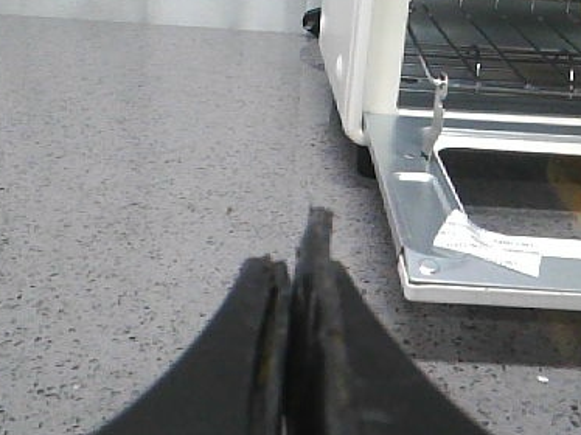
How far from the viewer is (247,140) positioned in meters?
0.476

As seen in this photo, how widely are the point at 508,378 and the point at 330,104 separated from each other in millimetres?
324

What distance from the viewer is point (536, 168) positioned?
0.457m

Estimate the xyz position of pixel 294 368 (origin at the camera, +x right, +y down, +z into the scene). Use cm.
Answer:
(0.1, 2.0, 10.6)

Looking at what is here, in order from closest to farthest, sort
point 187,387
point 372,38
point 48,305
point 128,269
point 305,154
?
point 187,387, point 48,305, point 128,269, point 372,38, point 305,154

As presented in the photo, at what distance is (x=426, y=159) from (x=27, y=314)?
18.5cm

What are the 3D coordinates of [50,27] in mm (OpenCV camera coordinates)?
(-230, -182, 721)

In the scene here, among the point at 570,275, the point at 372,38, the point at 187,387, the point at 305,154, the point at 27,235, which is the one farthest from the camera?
the point at 305,154

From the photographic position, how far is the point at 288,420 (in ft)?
0.334

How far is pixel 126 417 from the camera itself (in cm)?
7.4

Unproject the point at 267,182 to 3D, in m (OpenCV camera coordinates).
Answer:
(-0.012, -0.019, 0.418)

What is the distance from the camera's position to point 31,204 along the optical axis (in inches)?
14.80

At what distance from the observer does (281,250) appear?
348 millimetres

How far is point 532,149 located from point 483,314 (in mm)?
108

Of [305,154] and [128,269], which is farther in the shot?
[305,154]

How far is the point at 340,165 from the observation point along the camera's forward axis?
1.466 feet

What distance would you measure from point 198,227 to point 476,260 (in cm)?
14.1

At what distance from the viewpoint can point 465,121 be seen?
1.310 feet

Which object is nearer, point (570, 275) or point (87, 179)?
point (570, 275)

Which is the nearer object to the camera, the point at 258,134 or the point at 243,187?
the point at 243,187

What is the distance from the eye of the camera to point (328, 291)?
0.345ft

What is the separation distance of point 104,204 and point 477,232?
7.32 inches

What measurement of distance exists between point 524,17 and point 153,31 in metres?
0.347
